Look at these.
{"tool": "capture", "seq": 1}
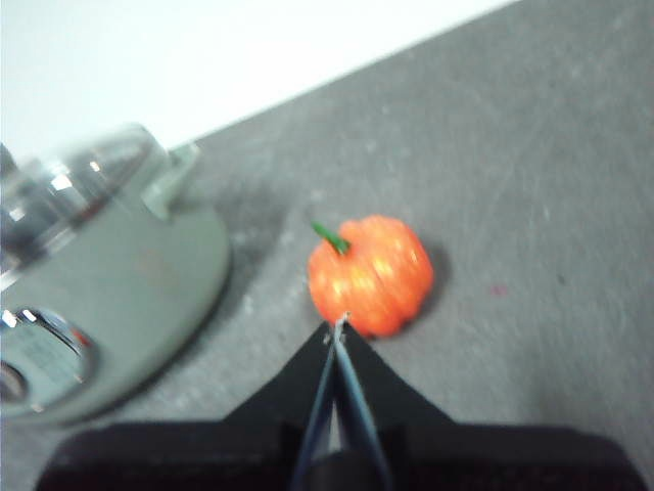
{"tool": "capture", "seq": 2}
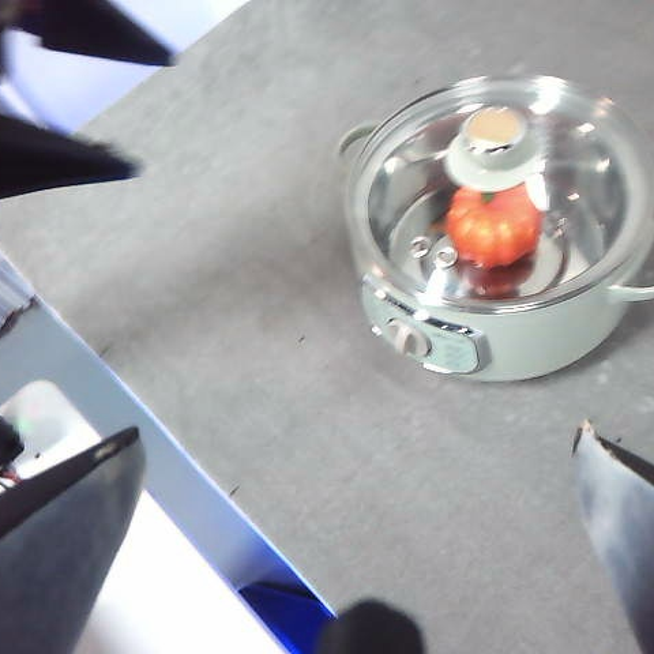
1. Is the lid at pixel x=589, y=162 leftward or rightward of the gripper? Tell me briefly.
Right, I think.
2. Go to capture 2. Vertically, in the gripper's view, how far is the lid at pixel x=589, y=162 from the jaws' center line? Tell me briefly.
Around 13 mm up, I think.
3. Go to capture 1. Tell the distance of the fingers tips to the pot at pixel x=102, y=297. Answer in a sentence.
That's about 238 mm.
